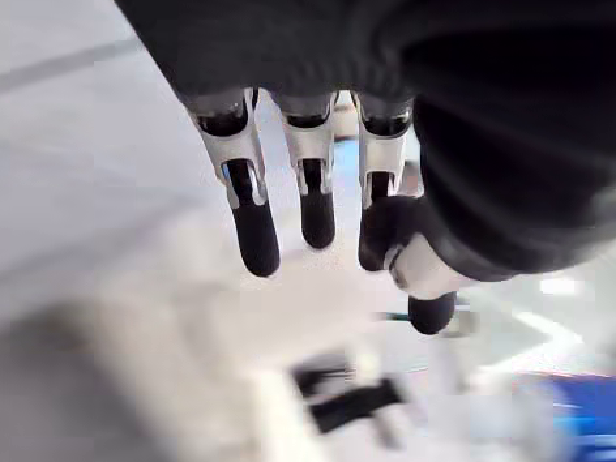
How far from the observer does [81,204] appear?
54.9cm

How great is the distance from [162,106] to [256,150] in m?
0.465

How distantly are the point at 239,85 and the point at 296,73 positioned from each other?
1.3cm

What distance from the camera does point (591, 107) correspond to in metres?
0.040

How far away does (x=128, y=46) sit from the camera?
0.538 metres

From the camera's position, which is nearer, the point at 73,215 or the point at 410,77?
the point at 410,77

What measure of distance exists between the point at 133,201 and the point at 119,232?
49mm

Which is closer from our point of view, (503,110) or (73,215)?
(503,110)

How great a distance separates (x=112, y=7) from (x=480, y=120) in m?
0.598

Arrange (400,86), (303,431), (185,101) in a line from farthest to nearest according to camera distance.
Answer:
1. (303,431)
2. (185,101)
3. (400,86)

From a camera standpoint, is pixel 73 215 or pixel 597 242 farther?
pixel 73 215

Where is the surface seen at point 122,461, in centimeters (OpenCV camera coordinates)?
(-22.9, 28.7, 49.9)

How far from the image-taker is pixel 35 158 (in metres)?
0.533

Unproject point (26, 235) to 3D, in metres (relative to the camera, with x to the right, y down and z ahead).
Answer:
(-0.348, 0.009, 0.541)

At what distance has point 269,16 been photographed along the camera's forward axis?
0.215ft

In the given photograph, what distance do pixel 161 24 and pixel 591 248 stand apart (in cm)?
7.7

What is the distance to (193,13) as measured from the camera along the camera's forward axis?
0.068 metres

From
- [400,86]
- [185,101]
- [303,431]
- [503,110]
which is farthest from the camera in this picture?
[303,431]

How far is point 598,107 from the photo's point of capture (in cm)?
3.9

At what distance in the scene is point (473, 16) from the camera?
45mm

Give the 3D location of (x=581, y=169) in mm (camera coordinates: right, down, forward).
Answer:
(32, -7, 43)

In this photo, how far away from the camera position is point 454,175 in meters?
0.060
